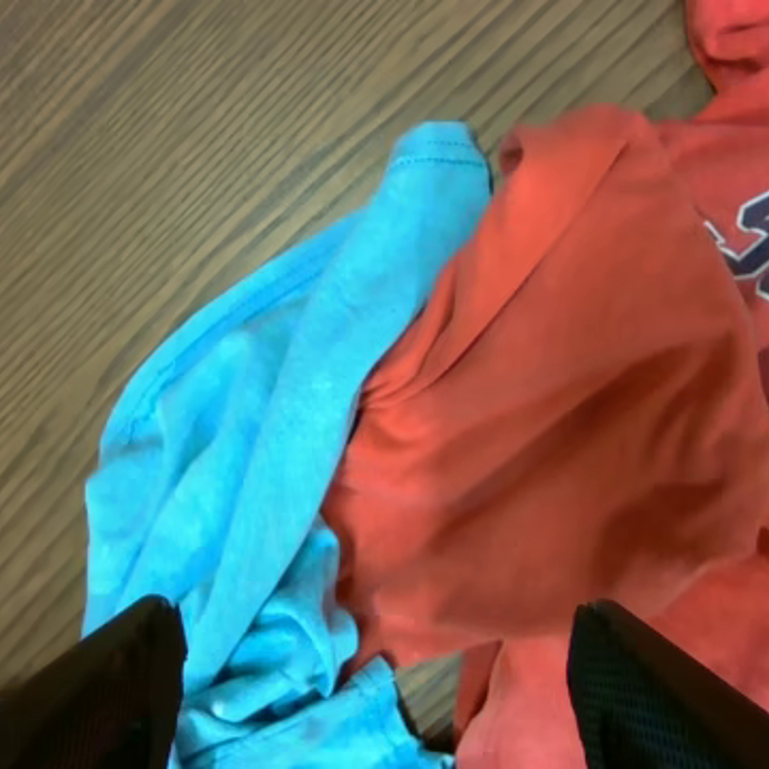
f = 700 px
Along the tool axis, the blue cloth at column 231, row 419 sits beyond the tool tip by 15 cm.
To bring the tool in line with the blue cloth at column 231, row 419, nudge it left.
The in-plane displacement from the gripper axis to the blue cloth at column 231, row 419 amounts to 5 cm to the left and 5 cm down.
